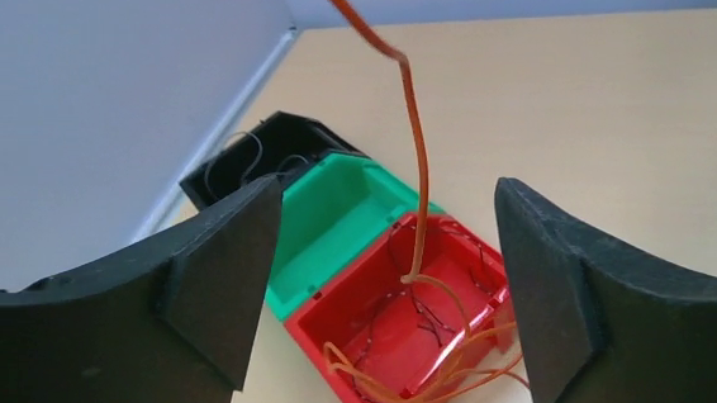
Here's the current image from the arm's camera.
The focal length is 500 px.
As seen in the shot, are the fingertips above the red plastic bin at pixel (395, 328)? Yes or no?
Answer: yes
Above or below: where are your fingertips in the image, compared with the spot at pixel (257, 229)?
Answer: above
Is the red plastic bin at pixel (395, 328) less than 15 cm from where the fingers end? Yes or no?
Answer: no
